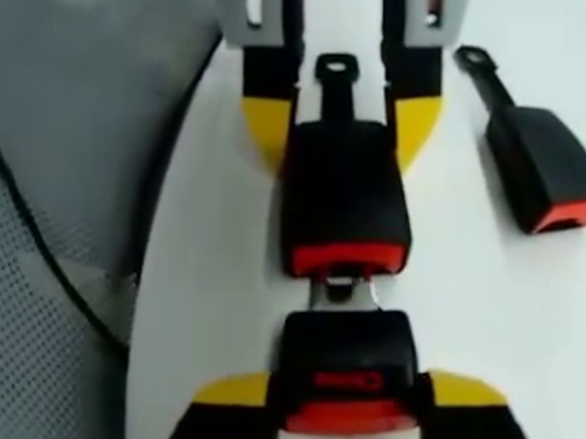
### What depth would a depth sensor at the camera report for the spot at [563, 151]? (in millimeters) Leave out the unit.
134

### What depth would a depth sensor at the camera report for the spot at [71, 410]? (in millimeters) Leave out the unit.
118

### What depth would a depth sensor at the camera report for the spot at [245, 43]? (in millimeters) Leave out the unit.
122

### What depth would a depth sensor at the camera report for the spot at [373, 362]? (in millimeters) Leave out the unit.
106

